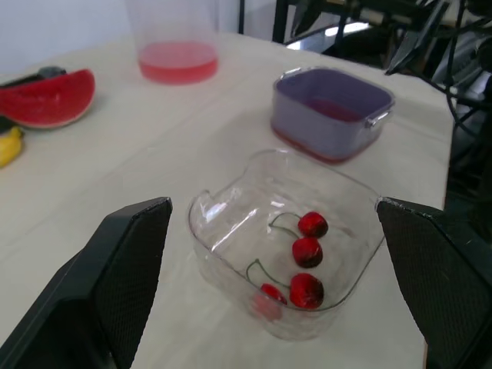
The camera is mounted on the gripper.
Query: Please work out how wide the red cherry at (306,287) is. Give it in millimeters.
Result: 29 mm.
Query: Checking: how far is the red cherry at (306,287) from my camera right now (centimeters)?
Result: 26.2 cm.
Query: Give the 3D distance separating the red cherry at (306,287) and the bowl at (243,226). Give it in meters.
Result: 0.101 m.
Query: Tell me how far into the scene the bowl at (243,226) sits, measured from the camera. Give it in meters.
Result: 0.334 m.
